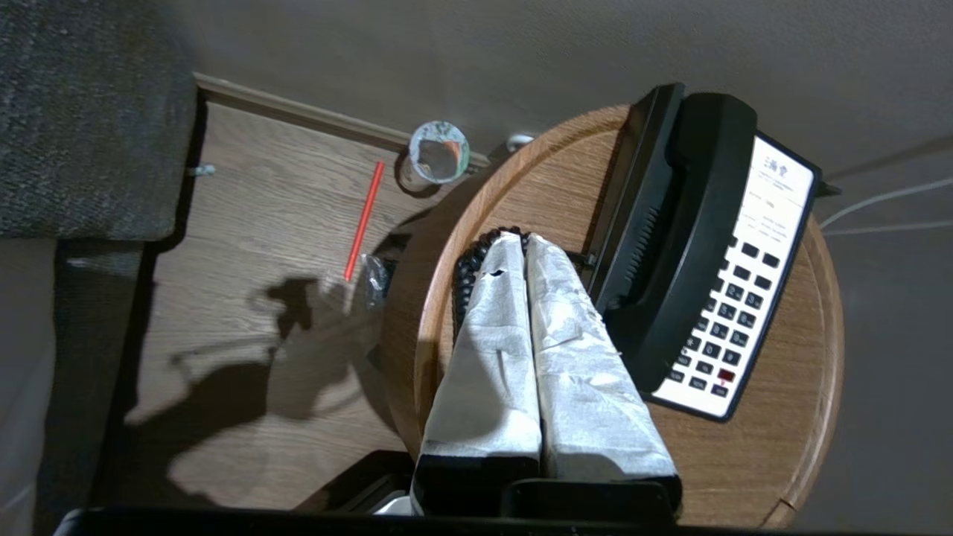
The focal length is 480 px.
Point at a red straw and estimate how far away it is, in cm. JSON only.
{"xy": [364, 221], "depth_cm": 90.0}
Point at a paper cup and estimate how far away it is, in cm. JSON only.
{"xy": [438, 155], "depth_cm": 76.5}
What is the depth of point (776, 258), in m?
0.36
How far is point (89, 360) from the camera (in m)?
0.56
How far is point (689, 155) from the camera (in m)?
0.31
